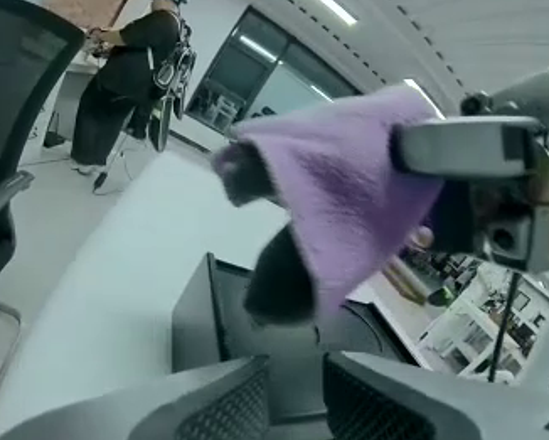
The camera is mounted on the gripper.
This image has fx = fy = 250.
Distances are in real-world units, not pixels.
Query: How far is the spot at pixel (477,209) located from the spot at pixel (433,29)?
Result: 3.32 m.
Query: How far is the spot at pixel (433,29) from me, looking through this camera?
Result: 2.15 m.
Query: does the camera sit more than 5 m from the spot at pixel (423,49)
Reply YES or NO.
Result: NO.
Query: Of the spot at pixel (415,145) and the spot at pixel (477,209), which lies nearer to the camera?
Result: The spot at pixel (415,145).
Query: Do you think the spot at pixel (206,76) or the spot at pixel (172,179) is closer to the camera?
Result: The spot at pixel (172,179).
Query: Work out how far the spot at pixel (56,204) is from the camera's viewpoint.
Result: 1.39 m.
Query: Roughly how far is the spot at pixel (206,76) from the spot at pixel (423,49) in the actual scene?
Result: 3.39 m.
